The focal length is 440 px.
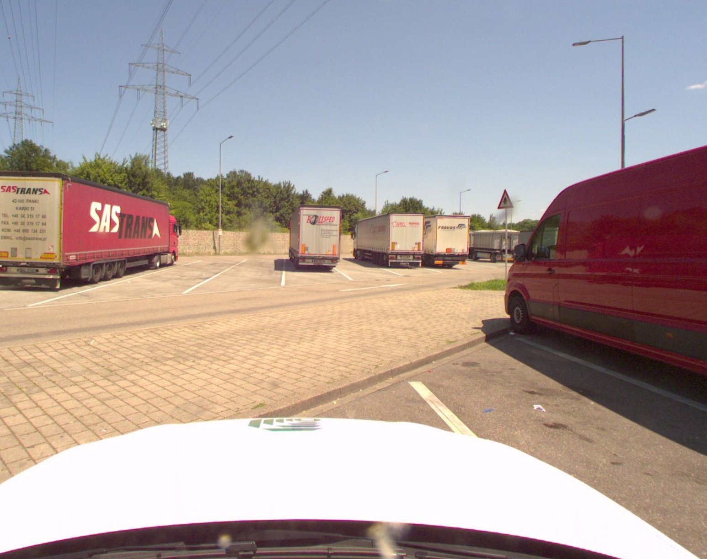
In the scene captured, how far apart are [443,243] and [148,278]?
72.0ft

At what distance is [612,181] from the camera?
630cm

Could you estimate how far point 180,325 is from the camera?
24.7ft

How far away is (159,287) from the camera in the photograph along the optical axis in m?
16.3

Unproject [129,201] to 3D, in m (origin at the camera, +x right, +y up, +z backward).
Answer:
(-10.76, 3.62, -19.48)

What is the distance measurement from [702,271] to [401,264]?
28.5 meters

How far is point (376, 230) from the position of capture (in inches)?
1466

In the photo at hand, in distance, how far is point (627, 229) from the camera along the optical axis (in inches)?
233

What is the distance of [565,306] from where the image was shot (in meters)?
7.14

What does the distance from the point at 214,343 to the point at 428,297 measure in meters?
7.99

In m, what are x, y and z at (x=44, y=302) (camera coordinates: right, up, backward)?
(-9.13, -0.70, -11.79)

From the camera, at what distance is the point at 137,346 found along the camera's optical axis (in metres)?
6.04

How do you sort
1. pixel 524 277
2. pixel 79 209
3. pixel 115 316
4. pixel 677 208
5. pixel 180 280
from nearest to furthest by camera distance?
pixel 677 208 → pixel 524 277 → pixel 115 316 → pixel 79 209 → pixel 180 280

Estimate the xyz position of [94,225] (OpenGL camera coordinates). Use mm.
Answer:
(-10222, 2064, -15905)

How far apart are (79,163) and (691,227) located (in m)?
45.3

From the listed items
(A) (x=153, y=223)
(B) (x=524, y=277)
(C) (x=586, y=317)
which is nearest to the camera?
(C) (x=586, y=317)

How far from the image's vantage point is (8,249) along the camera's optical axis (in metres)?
13.3

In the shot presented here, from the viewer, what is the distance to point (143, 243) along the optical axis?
21794 mm

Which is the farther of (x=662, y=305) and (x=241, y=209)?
(x=241, y=209)

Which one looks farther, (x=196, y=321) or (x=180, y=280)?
(x=180, y=280)

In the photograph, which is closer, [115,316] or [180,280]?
[115,316]

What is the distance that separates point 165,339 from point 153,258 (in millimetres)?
19800

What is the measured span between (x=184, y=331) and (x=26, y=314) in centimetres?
531
